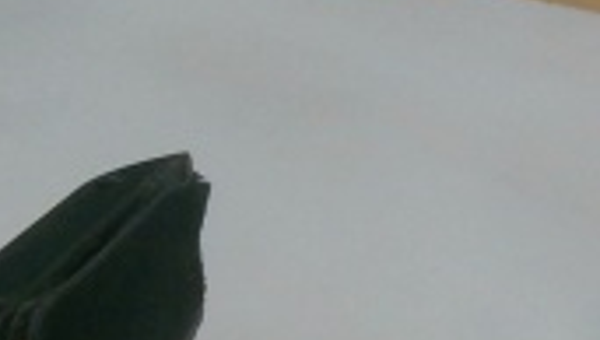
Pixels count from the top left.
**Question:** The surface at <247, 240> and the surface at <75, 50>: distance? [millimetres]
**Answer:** 211

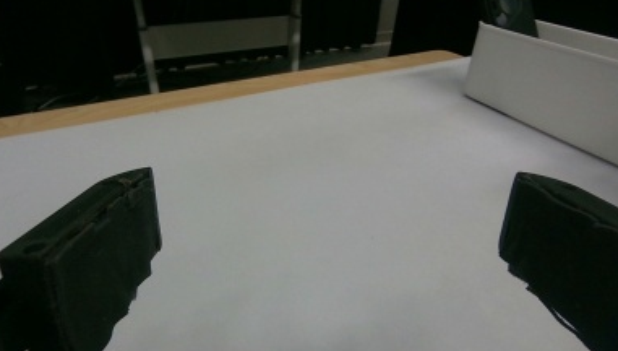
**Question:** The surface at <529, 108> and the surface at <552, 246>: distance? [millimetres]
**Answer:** 403

